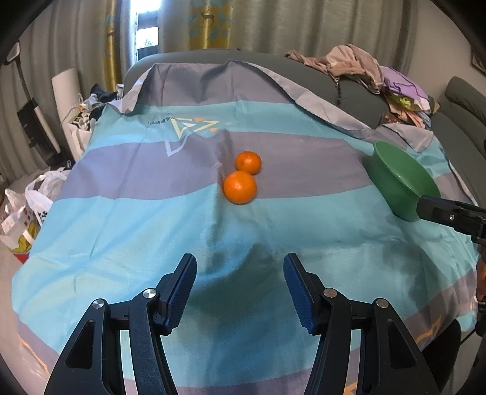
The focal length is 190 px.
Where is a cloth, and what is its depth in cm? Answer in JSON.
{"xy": [142, 200], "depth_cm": 24.7}
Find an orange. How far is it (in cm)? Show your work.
Location: (240, 184)
Edges: (223, 187), (256, 187)
Size in the image = 256 - 223 = 33 px
Actual size ≈ 4.5 cm
Depth = focal length × actual size / size in the image = 190 × 4.5 / 33 = 25.9 cm
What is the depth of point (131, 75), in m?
0.42
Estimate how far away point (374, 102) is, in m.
0.53
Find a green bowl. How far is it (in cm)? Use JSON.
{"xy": [400, 187], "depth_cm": 23.7}
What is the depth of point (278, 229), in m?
0.24
